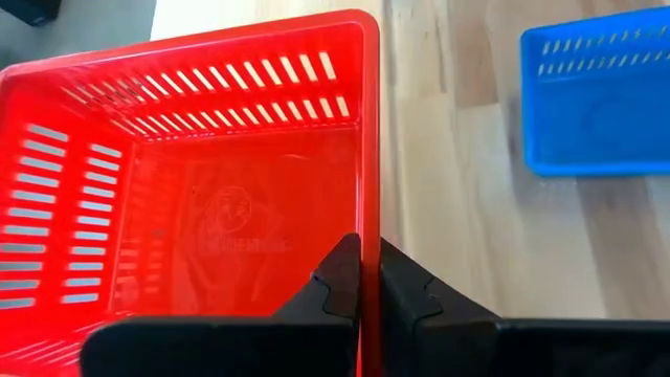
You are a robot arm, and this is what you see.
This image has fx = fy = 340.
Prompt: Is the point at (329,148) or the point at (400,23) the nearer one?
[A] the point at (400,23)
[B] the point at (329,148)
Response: [B] the point at (329,148)

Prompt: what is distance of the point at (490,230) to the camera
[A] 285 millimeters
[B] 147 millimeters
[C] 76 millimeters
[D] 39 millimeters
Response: [A] 285 millimeters

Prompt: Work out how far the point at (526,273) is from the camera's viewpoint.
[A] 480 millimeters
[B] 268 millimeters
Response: [B] 268 millimeters

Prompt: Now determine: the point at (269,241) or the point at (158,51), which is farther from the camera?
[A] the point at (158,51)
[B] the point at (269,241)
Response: [B] the point at (269,241)

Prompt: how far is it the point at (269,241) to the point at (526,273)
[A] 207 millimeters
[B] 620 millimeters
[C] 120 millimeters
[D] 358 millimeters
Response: [A] 207 millimeters

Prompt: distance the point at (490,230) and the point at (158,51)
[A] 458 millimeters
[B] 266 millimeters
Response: [B] 266 millimeters

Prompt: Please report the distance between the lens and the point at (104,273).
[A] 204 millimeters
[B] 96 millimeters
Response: [A] 204 millimeters

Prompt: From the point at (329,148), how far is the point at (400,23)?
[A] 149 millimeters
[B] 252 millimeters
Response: [B] 252 millimeters

